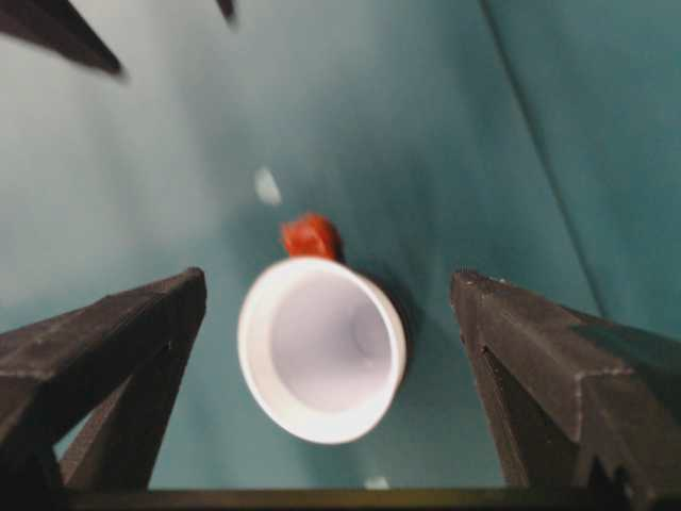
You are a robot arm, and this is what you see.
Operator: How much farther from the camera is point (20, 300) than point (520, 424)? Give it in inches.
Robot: Roughly 12.7 inches.
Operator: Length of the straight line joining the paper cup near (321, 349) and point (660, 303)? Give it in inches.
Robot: Roughly 7.4 inches.
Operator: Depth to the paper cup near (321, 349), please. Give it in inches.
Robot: Roughly 14.0 inches.
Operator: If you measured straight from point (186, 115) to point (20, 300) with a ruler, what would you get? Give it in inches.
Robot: Roughly 6.3 inches.
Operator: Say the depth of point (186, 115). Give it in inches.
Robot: Roughly 15.8 inches.
